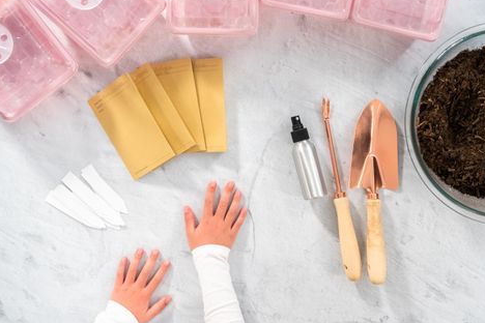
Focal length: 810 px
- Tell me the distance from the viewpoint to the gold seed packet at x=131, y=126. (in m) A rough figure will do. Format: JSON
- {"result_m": 1.3}
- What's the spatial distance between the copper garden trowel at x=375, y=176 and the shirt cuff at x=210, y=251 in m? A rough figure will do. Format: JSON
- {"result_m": 0.3}
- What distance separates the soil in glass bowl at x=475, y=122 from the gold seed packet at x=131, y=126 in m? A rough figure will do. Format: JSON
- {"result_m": 0.5}
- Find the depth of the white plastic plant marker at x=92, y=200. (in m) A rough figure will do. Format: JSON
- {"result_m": 1.3}
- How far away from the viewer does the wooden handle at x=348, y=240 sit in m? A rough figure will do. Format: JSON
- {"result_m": 1.3}
